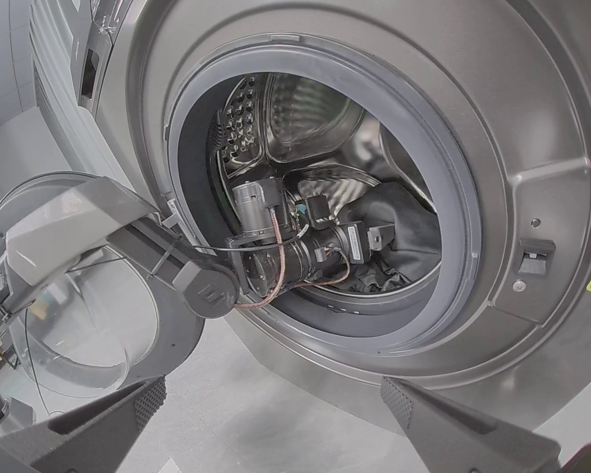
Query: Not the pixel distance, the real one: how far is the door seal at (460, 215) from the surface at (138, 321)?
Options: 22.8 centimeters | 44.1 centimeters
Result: 44.1 centimeters
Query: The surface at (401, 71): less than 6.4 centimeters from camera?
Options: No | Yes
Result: No
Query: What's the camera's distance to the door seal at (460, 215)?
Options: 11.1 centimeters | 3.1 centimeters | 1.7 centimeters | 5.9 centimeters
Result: 11.1 centimeters
